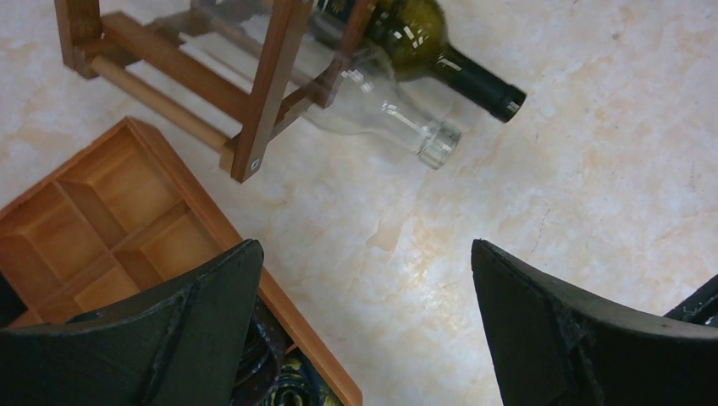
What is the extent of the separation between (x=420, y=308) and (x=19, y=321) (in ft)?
1.202

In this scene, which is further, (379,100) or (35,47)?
(35,47)

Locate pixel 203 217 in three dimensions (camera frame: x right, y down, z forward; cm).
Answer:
(-14.4, 1.3, 32.5)

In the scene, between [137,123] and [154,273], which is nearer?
[137,123]

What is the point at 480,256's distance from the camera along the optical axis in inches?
5.49

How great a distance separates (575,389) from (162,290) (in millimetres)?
99

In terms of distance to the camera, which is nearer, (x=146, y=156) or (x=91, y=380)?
(x=91, y=380)

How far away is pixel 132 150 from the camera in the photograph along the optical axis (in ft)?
1.202

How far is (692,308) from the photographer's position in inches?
15.02

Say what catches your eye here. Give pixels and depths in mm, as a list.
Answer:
- wooden compartment tray [128, 204]: 369 mm

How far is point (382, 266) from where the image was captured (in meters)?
0.376

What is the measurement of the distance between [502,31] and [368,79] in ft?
0.792

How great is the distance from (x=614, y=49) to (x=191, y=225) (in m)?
0.480

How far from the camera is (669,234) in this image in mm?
381

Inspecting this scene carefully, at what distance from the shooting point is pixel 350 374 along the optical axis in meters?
0.373

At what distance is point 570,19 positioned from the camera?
1.265ft

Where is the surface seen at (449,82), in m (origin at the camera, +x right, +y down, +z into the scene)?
(0.069, -0.099, 0.299)

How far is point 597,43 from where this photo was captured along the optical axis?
385mm
